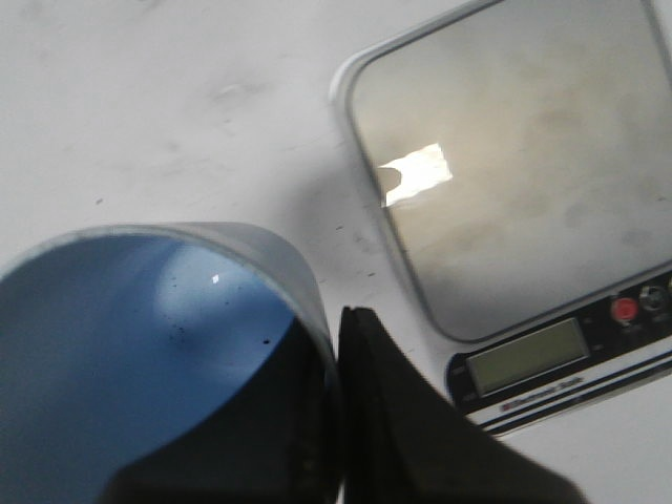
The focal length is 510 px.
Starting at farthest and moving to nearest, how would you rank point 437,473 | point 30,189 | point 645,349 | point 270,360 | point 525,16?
point 30,189
point 645,349
point 525,16
point 270,360
point 437,473

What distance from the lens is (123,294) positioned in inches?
6.41

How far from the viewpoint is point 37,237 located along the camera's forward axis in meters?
0.278

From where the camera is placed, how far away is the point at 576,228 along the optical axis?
0.754 ft

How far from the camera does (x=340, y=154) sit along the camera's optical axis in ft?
0.879

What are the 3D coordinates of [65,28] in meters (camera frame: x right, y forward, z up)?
(-0.141, 0.270, 0.104)

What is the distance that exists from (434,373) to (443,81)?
14.9 cm

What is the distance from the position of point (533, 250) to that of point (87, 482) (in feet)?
0.620

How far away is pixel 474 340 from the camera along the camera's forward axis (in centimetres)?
23.8

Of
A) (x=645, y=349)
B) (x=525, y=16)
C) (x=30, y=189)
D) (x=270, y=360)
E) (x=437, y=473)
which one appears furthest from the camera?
(x=30, y=189)

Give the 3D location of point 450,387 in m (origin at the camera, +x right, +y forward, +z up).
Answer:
(0.056, 0.256, -0.079)

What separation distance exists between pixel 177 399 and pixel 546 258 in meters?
0.164

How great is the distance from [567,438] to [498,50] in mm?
200

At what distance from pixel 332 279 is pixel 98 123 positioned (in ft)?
0.486

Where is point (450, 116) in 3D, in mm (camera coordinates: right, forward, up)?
(50, 227, 49)

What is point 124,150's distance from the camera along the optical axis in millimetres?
273

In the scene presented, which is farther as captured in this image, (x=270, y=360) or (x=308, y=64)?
(x=308, y=64)

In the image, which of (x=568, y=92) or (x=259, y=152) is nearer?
(x=568, y=92)

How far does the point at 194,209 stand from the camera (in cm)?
27.4

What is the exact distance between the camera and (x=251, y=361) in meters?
0.184

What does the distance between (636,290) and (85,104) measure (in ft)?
0.955

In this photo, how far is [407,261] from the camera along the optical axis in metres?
0.233

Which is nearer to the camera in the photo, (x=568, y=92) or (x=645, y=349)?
(x=568, y=92)
